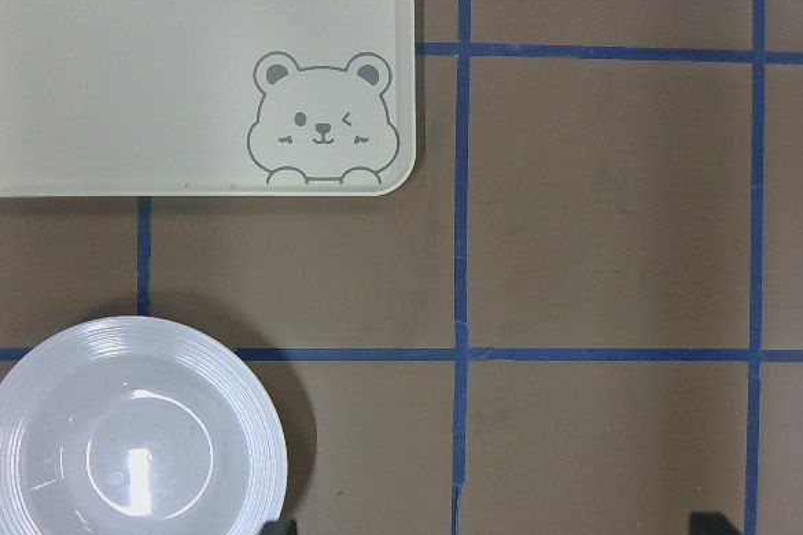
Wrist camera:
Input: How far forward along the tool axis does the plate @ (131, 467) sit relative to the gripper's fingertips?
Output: Around 12 in forward.
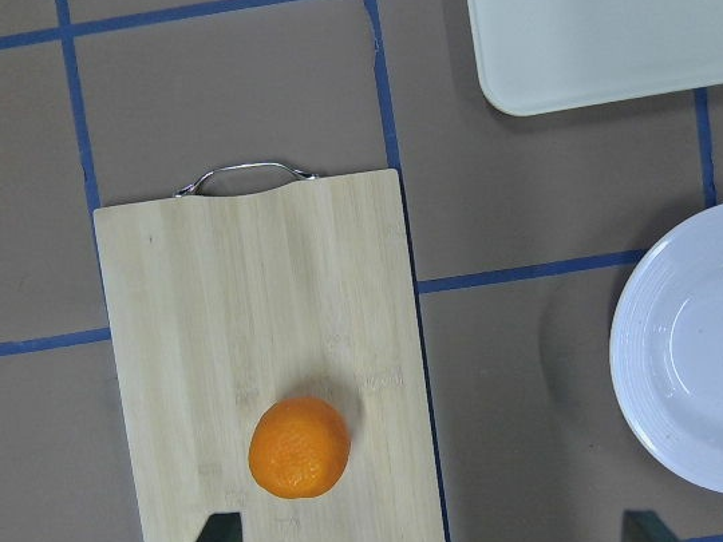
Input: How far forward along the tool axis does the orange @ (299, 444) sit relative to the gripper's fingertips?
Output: Around 10 in forward.
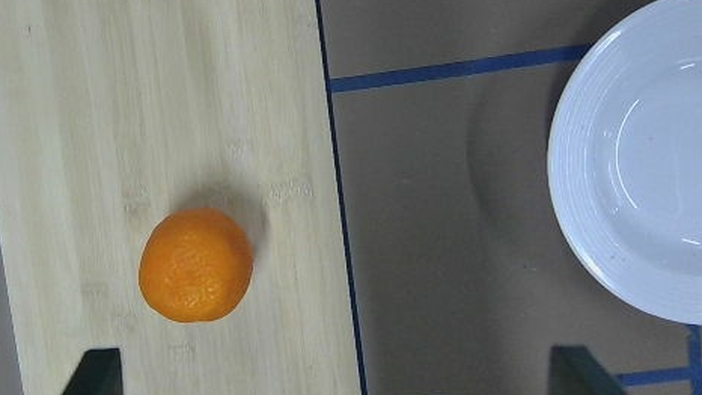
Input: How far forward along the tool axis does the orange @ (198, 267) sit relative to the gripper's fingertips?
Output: Around 10 in forward.
